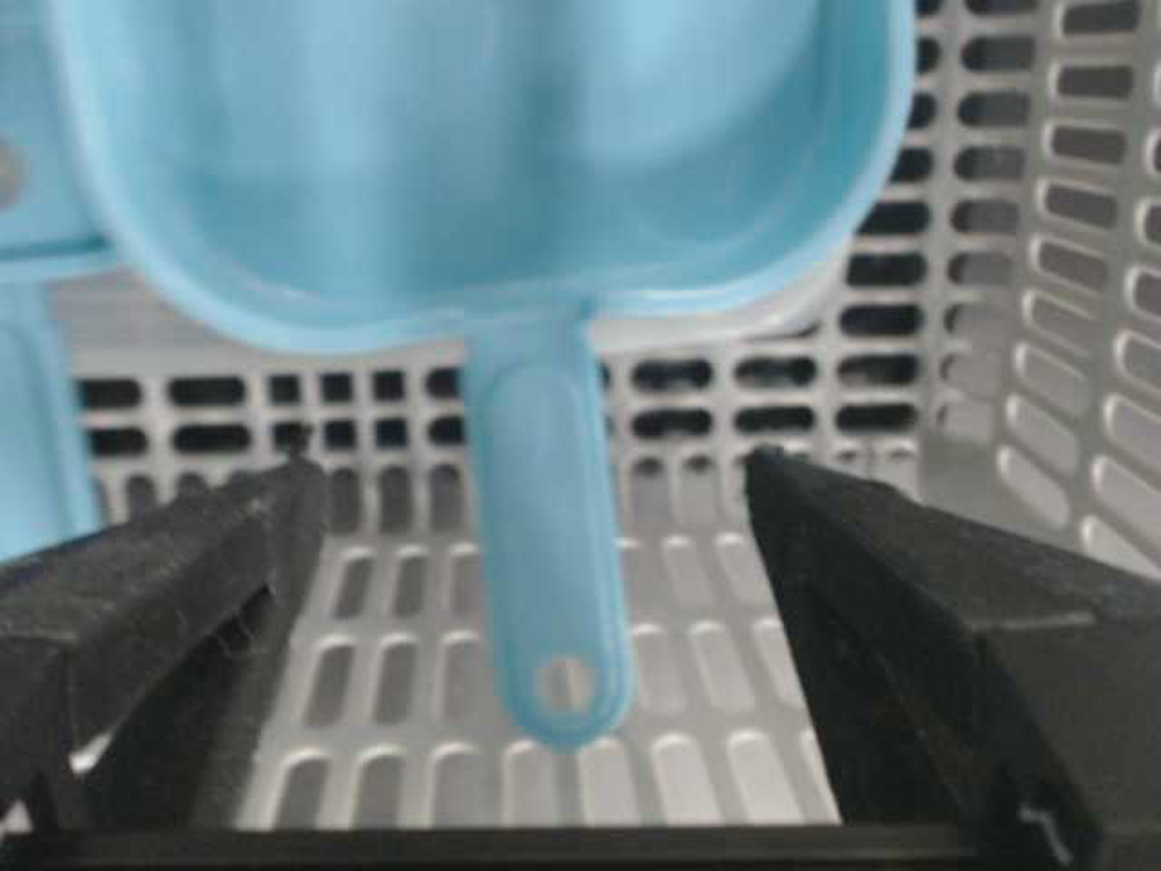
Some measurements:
Input: From end to end, how long is the thin handle located at x=563, y=657?
A. 49.0 centimeters B. 26.9 centimeters C. 8.2 centimeters D. 14.8 centimeters
Output: C. 8.2 centimeters
Input: depth of the thin handle located at x=563, y=657
A. 21.7 centimeters B. 10.3 centimeters
Output: A. 21.7 centimeters
Input: The thin handle located at x=563, y=657 width?
A. 2.5 centimeters B. 0.6 centimeters C. 5.1 centimeters D. 1.2 centimeters
Output: A. 2.5 centimeters
